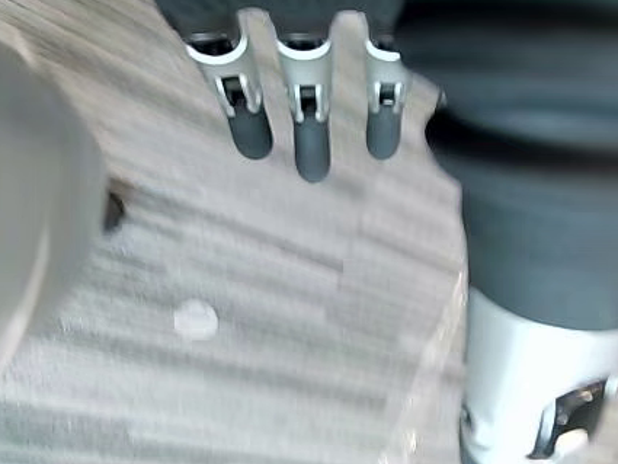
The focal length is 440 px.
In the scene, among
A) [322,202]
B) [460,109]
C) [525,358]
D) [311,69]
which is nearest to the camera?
[460,109]

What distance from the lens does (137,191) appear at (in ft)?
1.844

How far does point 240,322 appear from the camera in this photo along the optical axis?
0.620 m

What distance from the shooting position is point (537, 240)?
6.8 cm

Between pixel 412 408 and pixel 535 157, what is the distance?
2.473ft

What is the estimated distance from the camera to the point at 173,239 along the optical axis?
0.582 meters

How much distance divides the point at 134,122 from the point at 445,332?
0.572 meters

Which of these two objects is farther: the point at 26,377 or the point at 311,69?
the point at 26,377

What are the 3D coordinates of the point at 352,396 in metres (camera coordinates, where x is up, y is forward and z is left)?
(-0.262, 0.688, -0.070)

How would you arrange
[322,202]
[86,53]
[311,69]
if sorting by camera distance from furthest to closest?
[322,202] > [86,53] > [311,69]

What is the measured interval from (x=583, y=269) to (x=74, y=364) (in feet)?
1.989

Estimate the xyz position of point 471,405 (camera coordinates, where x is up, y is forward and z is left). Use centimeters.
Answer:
(-4.2, 10.2, -3.9)

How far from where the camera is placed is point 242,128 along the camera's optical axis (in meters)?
0.172

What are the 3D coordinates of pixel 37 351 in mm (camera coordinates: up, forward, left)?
(-139, 542, 312)

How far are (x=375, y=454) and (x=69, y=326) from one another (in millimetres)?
496

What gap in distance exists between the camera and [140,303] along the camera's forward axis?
576 mm

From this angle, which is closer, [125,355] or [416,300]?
[125,355]

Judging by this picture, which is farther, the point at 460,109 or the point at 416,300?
the point at 416,300

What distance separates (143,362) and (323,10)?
1.940 ft

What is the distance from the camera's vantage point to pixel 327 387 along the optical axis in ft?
2.203

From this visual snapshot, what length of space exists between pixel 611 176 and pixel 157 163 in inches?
22.20

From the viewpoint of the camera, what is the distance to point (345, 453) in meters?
0.692

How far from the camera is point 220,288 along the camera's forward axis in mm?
607
